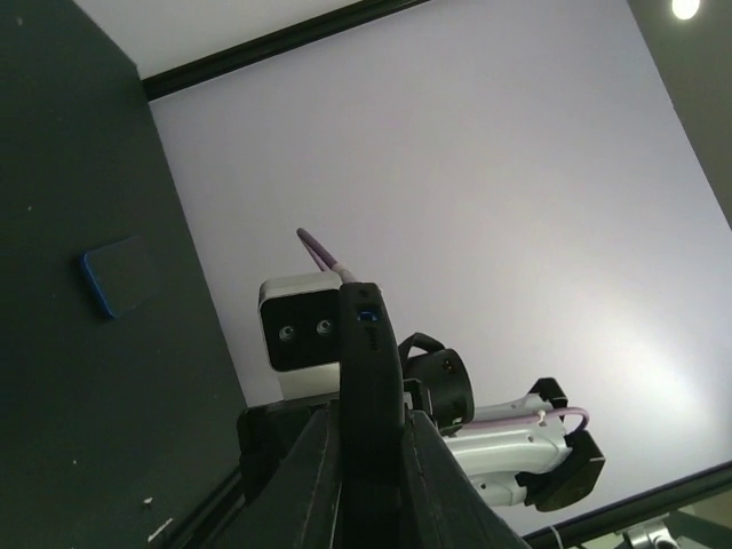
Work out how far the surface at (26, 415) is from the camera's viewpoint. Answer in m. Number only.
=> 0.316
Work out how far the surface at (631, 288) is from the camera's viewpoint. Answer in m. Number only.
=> 0.835
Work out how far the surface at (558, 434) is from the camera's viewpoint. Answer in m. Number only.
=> 0.413
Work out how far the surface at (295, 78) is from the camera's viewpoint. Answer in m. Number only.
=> 0.871
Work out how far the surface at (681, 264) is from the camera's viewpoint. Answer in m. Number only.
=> 0.838
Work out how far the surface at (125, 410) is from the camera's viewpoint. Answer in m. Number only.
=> 0.428
